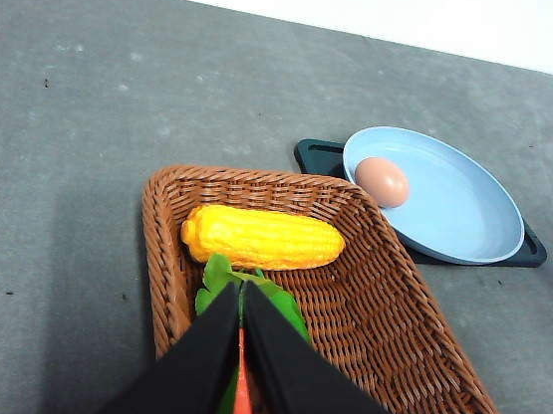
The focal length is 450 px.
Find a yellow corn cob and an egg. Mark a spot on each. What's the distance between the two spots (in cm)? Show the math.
Yellow corn cob: pixel (259, 239), depth ≈ 32.8 cm
Egg: pixel (381, 178), depth ≈ 46.1 cm
Difference in the image plane ≈ 13.5 cm
Depth difference = 46.1 − 32.8 = 13.3 cm
Total distance = √(difference in the image plane² + depth difference²) = √(13.5² + 13.3²) = 19.0 cm
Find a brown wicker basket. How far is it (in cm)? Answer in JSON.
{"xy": [375, 318], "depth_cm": 34.3}
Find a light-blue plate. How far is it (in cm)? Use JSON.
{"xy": [458, 218], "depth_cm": 51.1}
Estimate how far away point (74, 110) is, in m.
0.458
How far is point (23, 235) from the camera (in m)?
0.339
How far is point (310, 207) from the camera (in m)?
0.393
